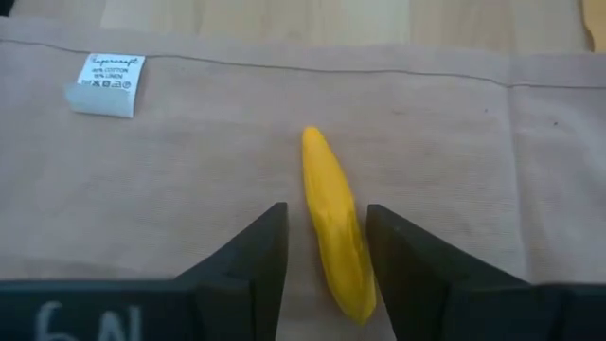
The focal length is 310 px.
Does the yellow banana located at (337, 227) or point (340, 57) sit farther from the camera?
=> Point (340, 57) is the farther one.
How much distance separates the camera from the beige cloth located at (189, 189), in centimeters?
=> 11.4 cm from the camera.
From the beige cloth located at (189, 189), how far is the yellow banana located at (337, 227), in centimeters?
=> It comes to 5.6 cm.
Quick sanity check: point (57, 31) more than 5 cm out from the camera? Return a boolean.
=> True
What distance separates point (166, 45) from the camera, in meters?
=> It's 0.134 m away.
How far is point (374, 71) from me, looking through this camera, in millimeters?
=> Point (374, 71) sits about 128 mm away.
